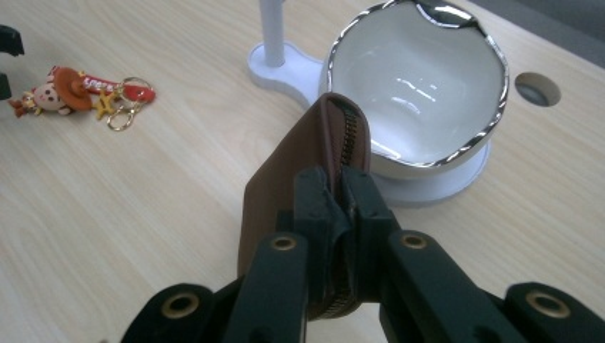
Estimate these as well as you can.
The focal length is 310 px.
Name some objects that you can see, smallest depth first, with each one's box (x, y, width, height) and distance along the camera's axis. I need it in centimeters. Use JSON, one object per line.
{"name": "white bowl", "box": [320, 0, 188, 179], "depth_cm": 26.9}
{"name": "cartoon figure keychain", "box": [9, 67, 147, 64], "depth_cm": 28.1}
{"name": "white stand", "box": [248, 0, 243, 207], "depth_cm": 31.1}

